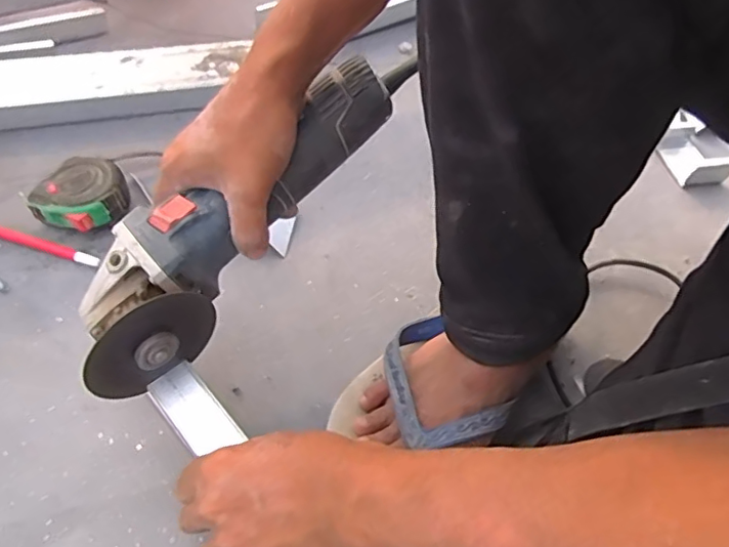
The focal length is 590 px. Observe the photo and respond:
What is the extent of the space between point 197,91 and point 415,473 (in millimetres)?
542

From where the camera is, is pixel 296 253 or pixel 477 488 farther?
pixel 296 253

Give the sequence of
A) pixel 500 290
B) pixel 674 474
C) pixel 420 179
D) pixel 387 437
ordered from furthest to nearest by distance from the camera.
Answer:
1. pixel 420 179
2. pixel 387 437
3. pixel 500 290
4. pixel 674 474

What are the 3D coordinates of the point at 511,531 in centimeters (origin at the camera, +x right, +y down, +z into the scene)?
(5.9, 10.4, 24.1)

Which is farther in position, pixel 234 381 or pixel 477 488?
pixel 234 381

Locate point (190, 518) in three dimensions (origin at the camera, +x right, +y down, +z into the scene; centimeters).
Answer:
(-11.1, 15.7, 37.7)

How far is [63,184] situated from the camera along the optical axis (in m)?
0.556

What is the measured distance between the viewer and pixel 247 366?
510 mm

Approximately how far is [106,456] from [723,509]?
410 millimetres

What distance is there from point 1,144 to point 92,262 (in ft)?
0.699

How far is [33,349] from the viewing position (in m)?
0.490

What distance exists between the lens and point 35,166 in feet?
2.098

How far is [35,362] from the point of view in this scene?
48.5 centimetres

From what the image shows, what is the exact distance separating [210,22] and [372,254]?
43.7cm

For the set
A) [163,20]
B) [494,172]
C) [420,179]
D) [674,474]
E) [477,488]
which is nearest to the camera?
[674,474]

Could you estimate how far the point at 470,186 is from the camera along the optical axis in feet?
1.027

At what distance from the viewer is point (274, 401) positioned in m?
0.493

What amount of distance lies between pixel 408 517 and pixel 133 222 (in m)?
0.260

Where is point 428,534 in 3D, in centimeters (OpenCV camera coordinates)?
(3.0, 12.1, 27.7)

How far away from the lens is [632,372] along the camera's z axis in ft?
1.203

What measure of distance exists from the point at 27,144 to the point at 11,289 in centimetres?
20.4

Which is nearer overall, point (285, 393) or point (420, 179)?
point (285, 393)

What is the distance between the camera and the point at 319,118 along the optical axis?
1.386 ft
